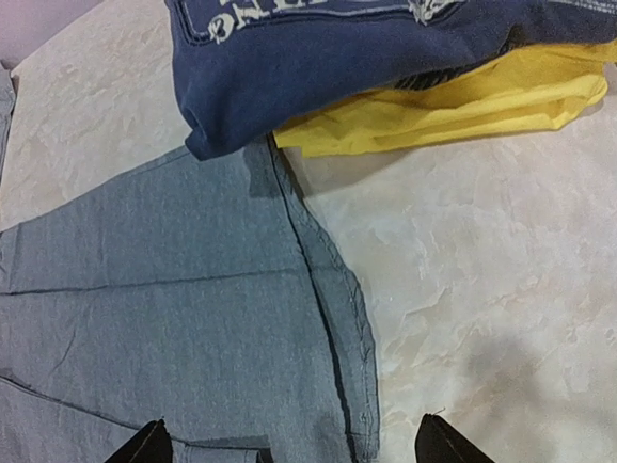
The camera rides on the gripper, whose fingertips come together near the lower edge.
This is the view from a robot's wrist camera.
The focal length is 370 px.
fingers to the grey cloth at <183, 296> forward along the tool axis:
132 mm
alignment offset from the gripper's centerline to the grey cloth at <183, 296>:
left 69 mm, then down 32 mm
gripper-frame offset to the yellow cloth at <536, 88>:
right 148 mm, then up 108 mm, then forward 131 mm
